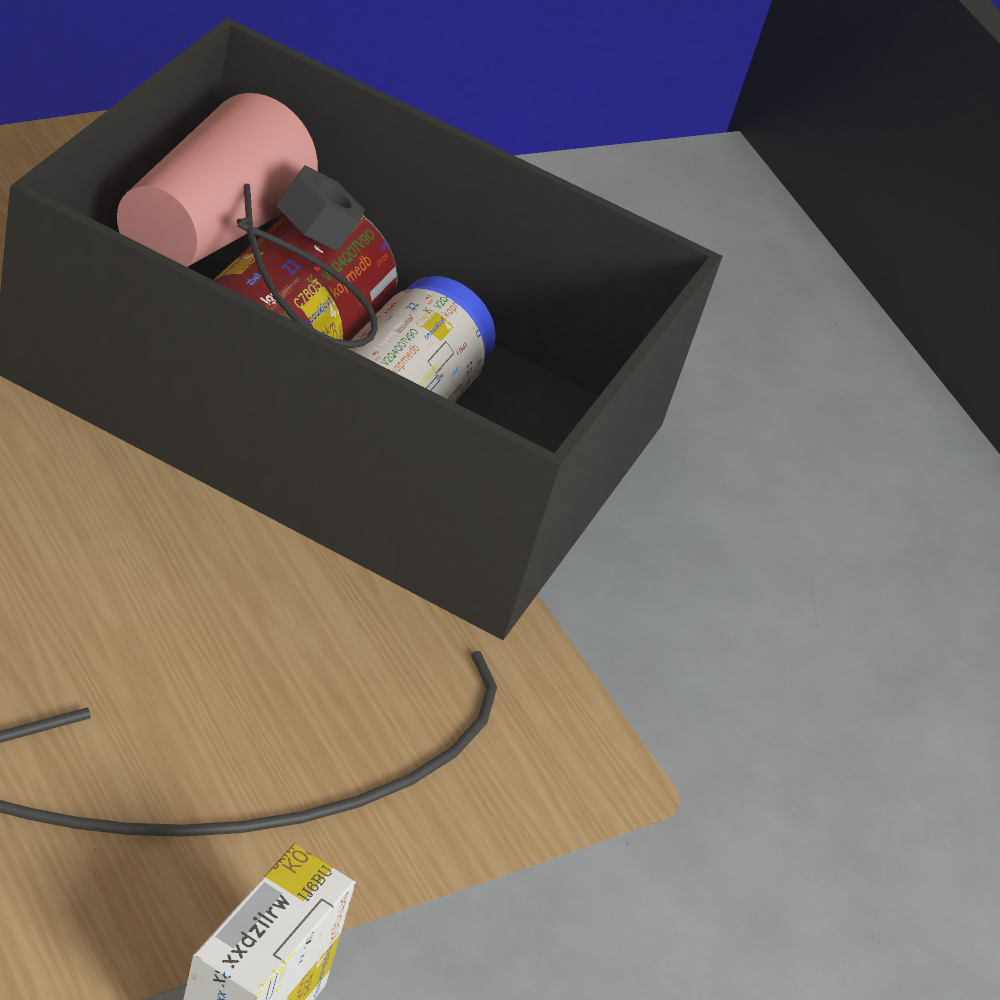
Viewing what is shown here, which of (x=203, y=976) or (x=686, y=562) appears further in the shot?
(x=686, y=562)

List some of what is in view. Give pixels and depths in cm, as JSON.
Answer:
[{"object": "nut", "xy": [320, 208], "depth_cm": 119.3}, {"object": "cup", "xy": [215, 178], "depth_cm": 119.7}]

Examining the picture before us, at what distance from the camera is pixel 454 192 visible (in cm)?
126.6

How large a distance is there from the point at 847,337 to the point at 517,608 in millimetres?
346

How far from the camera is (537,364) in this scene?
1308 millimetres

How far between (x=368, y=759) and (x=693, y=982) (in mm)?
179

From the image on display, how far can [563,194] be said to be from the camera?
4.051 ft

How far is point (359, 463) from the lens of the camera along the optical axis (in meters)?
1.133

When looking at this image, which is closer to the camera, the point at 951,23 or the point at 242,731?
the point at 242,731

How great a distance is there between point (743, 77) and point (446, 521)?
182.6cm

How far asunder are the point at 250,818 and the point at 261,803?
0.40 inches

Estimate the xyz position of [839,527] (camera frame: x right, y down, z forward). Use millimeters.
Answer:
(182, 15, 1272)

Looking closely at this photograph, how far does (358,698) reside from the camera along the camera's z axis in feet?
3.642

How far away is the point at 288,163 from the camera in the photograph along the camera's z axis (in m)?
1.238

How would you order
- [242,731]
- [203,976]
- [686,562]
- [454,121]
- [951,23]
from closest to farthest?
[203,976] < [242,731] < [686,562] < [951,23] < [454,121]

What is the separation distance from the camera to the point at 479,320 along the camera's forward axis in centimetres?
124.4

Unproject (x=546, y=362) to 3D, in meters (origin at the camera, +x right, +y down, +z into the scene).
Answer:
(0.026, -0.076, 1.304)

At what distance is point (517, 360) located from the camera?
1.307 m
